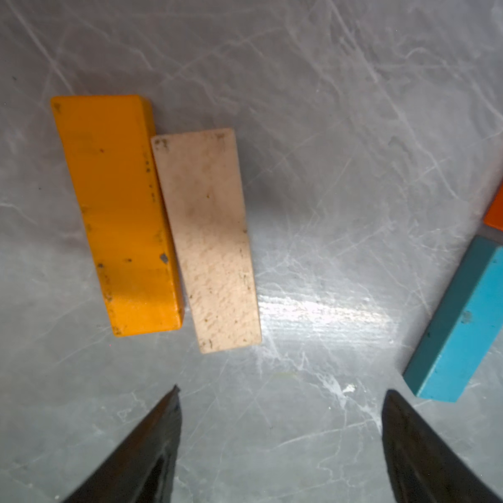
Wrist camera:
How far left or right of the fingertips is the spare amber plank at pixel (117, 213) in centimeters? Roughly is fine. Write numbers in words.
six centimetres to the left
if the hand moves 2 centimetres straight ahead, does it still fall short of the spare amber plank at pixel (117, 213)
yes
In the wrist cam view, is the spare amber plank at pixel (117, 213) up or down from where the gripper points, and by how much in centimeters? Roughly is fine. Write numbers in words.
five centimetres up
